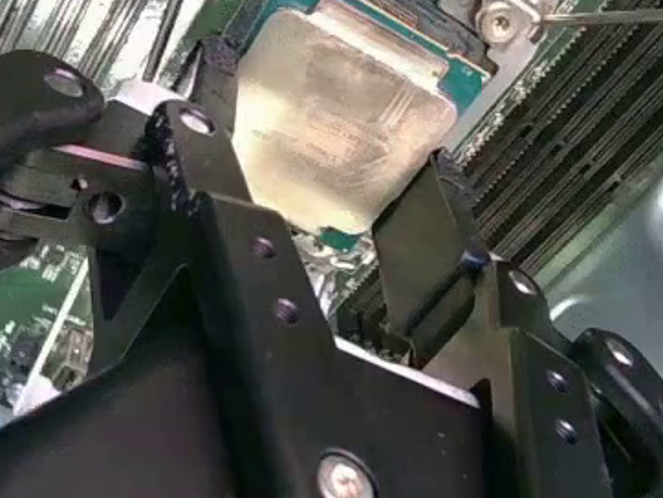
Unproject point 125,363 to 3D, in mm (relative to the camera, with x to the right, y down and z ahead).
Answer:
(-21, 11, 73)

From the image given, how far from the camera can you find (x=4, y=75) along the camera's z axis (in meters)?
0.095

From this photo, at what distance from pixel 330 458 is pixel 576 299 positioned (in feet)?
0.508

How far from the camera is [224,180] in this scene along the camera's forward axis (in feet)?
0.330

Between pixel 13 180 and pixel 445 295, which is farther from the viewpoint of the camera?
pixel 445 295

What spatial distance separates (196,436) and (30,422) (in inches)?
0.59

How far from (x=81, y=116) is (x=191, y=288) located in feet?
0.104

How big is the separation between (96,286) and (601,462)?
70 mm

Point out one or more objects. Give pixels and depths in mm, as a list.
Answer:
- cpu [341,125]: 142 mm

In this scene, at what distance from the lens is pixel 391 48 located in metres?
0.138

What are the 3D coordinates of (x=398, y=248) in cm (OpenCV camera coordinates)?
(1.3, 0.0, 14.8)

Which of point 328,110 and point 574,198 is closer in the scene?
point 328,110

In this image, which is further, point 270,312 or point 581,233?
point 581,233

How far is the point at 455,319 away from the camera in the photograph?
124 millimetres

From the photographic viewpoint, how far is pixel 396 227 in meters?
0.151

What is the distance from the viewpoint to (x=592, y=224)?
0.676 ft

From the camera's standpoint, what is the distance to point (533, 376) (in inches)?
3.81

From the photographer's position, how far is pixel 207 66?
13.2 cm
